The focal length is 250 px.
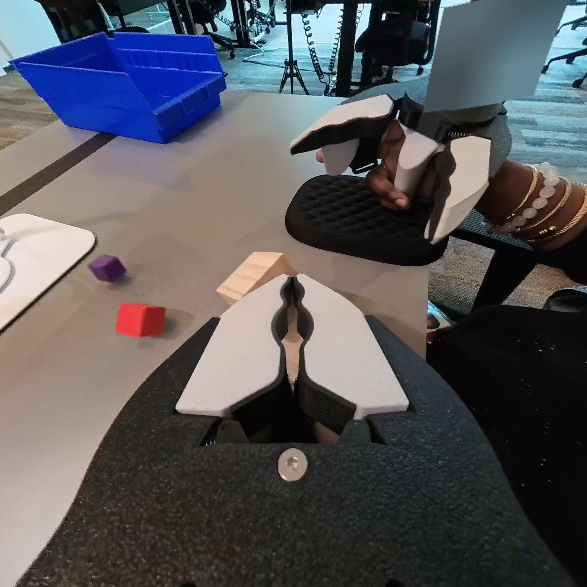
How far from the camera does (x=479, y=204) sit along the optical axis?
26.4cm

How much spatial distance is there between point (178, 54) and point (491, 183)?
61.9cm

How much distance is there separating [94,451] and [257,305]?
0.186m

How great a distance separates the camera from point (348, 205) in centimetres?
29.1

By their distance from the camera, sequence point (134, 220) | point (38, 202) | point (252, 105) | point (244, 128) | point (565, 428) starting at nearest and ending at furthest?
point (565, 428), point (134, 220), point (38, 202), point (244, 128), point (252, 105)

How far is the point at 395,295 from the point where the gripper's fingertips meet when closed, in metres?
0.139

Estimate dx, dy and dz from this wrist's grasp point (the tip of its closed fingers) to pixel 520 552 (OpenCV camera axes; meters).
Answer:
(0.038, 0.052, -0.103)

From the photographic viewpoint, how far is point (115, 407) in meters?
0.195

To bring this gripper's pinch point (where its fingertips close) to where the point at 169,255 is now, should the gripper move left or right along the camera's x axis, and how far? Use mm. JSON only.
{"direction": "left", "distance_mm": 144}

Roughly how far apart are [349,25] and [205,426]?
183.1cm

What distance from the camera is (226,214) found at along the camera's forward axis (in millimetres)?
324

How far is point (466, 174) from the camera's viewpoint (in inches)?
6.30

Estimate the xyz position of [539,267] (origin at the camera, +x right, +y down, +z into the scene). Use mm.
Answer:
(1096, -117, 1098)

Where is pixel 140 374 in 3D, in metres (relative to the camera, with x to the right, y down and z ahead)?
(-0.130, 0.069, 0.209)

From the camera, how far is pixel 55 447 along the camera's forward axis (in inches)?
7.15

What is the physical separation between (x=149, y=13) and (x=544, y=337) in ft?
20.865

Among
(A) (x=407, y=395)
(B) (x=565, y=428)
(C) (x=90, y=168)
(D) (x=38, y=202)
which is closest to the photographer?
(A) (x=407, y=395)

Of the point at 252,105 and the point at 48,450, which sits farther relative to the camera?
the point at 252,105

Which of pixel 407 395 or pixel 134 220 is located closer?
pixel 407 395

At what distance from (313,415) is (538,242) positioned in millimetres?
343

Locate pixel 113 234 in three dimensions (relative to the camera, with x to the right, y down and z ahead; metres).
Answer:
(-0.227, -0.074, 0.311)

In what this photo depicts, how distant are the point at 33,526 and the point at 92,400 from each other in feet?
0.247

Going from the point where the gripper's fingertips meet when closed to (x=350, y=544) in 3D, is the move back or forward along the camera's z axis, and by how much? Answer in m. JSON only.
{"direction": "back", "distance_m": 0.104}

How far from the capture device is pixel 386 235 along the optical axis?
0.260 m

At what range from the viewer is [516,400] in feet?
0.601

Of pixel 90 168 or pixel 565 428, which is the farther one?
pixel 90 168

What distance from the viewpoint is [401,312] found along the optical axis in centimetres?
22.9
